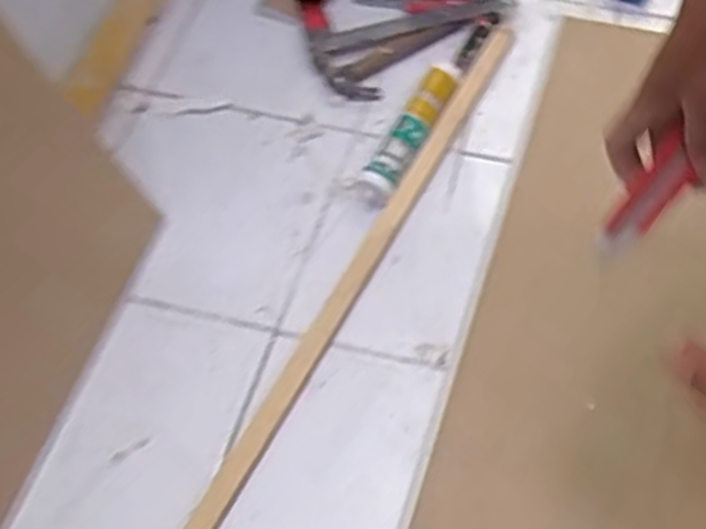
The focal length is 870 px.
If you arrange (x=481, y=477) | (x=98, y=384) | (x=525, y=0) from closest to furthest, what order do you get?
(x=481, y=477)
(x=98, y=384)
(x=525, y=0)

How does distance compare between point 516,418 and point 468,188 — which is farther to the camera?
point 468,188

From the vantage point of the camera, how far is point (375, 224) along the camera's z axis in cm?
109.5

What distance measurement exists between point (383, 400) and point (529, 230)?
0.947ft

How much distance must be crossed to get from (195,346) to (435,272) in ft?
0.96

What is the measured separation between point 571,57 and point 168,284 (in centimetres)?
62.6

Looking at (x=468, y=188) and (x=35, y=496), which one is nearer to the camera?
(x=35, y=496)

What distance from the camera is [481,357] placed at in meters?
1.00

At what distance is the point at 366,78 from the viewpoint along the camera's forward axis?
1.23 metres

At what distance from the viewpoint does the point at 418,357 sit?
39.77 inches

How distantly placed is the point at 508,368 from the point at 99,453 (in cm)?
45.4

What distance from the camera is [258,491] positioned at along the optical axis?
954 mm

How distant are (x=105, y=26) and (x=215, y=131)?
0.615ft

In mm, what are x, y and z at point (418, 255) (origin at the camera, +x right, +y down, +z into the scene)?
(85, -11, 1084)

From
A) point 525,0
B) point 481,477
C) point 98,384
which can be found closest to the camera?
point 481,477

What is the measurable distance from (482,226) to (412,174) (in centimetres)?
12.1

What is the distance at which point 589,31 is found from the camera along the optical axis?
122.5 cm

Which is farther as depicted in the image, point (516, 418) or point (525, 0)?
point (525, 0)

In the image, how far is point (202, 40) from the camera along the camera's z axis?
1.30 meters

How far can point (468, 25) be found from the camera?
1.24 metres

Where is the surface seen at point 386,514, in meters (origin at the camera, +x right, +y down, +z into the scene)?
(0.038, 0.264, 0.919)

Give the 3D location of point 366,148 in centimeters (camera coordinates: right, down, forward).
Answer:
(2.3, -15.4, 117.7)

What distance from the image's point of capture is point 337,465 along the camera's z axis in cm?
95.5
